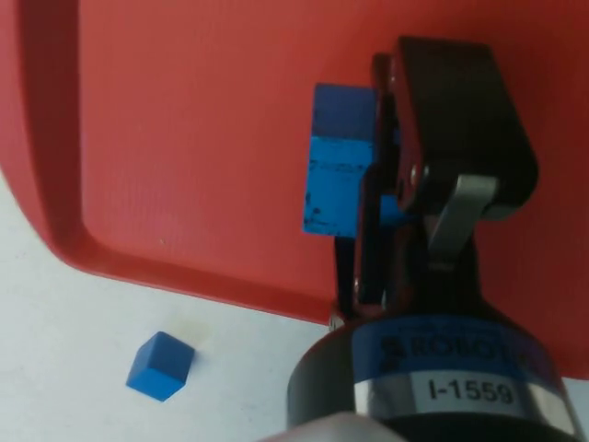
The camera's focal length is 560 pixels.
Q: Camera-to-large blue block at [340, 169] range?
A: ~20.1 cm
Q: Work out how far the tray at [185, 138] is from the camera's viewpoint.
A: ~27.8 cm
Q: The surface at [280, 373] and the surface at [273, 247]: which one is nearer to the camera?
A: The surface at [273, 247]
